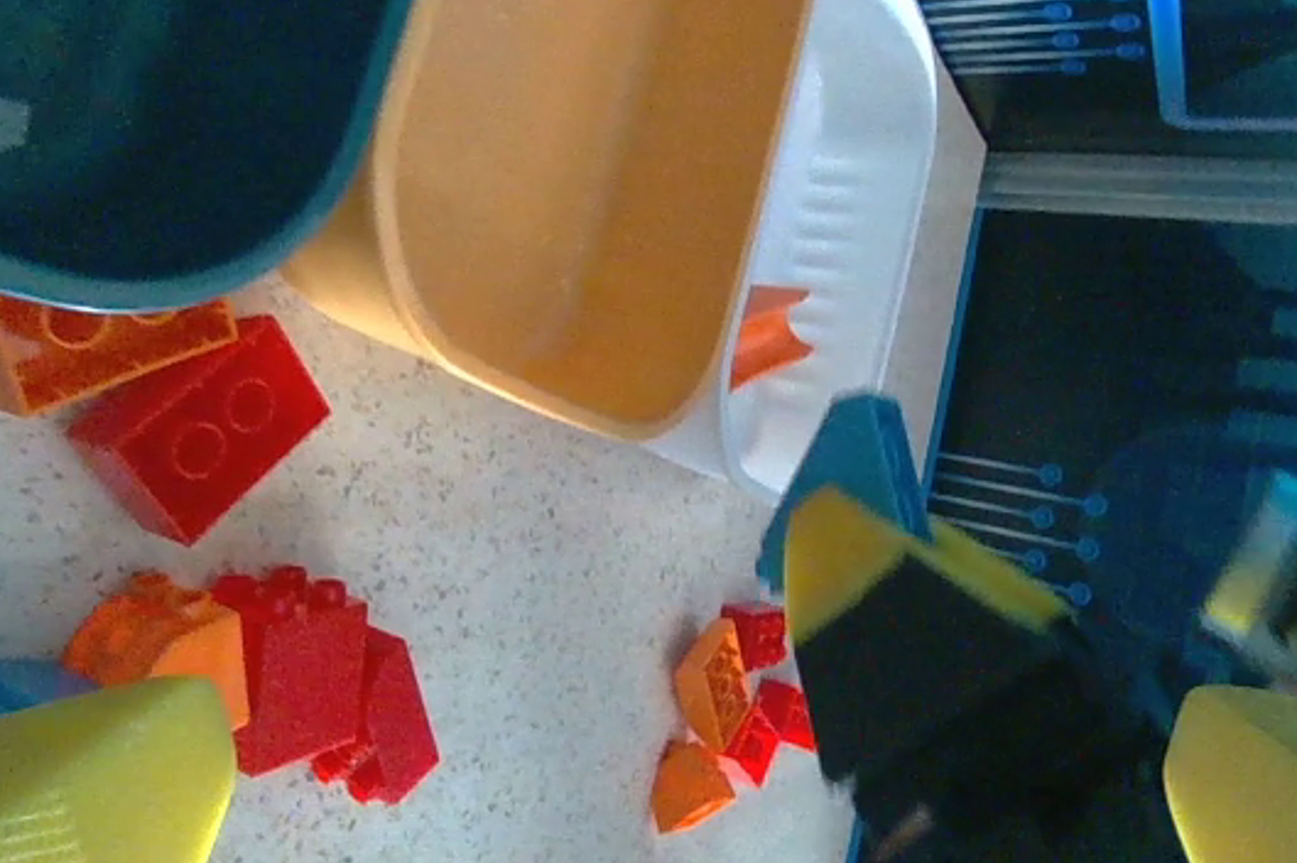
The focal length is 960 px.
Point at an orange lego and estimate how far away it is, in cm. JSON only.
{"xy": [155, 631], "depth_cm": 21.2}
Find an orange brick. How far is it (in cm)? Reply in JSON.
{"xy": [695, 790], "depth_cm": 46.3}
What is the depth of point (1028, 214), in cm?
86.1
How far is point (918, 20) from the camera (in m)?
0.452
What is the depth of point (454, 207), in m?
0.297
